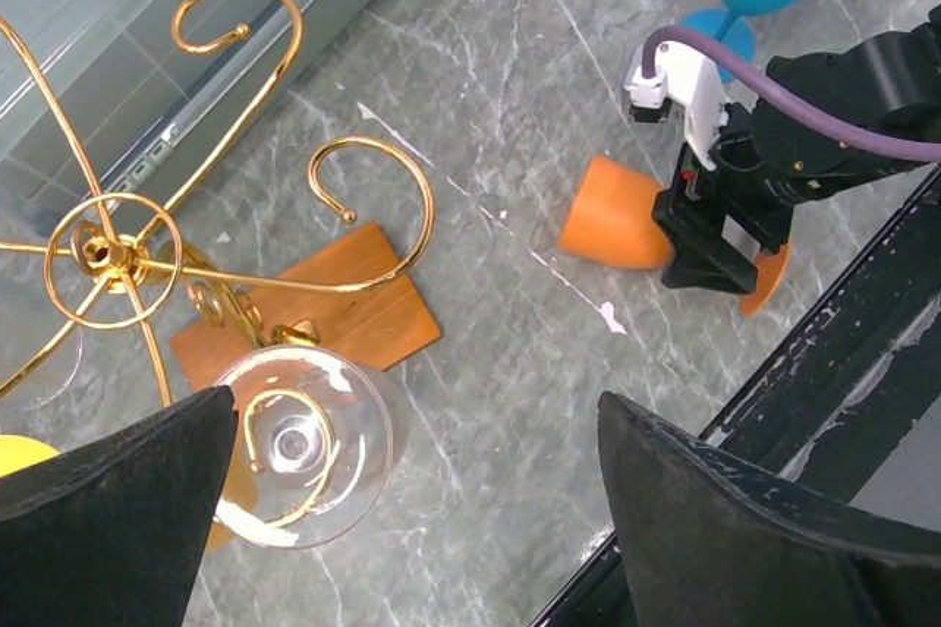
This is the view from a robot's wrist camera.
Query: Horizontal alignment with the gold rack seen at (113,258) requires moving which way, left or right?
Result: Left
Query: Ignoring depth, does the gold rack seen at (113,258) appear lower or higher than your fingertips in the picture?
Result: Higher
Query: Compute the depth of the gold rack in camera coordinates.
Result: ~244 mm
